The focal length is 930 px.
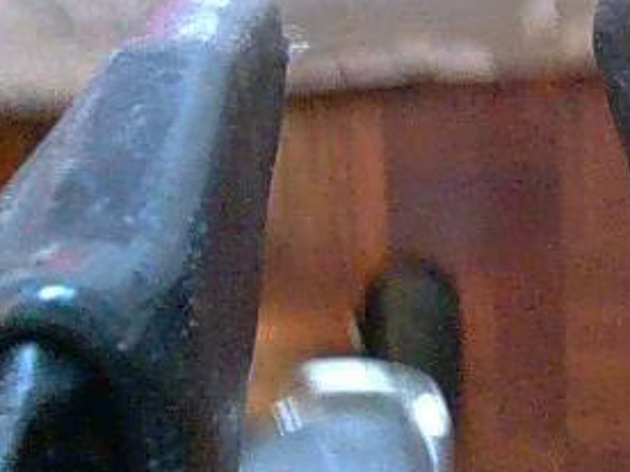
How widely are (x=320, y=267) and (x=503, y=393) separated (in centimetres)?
16.4

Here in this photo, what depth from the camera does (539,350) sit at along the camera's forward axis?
0.662 meters

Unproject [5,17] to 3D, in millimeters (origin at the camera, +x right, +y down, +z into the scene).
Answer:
(-125, -90, 383)

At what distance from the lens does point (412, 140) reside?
26.11 inches

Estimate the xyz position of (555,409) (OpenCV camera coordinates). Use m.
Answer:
(0.175, 0.127, 0.665)

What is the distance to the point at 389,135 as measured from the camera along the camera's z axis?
26.27 inches

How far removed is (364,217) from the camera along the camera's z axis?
0.681 metres

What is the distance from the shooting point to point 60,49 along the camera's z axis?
42.0 cm

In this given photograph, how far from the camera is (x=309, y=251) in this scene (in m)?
0.696

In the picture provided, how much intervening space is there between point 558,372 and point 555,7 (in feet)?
1.101

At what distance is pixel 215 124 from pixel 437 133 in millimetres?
600

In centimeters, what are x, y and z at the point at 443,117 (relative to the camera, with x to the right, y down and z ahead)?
(9.2, -8.6, 65.4)

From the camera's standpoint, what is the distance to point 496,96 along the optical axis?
640mm

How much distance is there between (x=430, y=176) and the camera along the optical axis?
2.174 ft

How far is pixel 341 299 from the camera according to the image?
695mm
